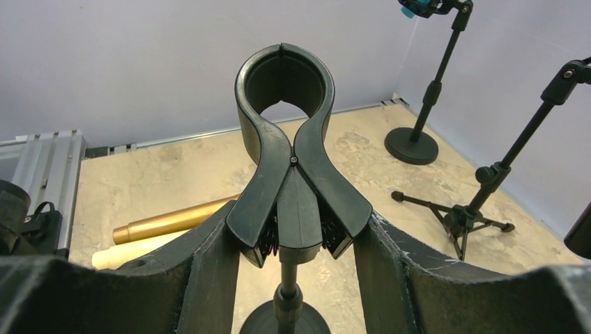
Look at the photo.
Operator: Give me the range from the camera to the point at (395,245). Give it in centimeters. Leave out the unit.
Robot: 8.7
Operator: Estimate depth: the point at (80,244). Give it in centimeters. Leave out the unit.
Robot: 41.6
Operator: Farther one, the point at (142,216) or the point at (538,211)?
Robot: point at (538,211)
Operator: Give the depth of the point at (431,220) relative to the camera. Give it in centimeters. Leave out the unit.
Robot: 49.7
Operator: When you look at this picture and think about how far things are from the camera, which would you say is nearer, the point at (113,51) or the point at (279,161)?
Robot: point at (279,161)
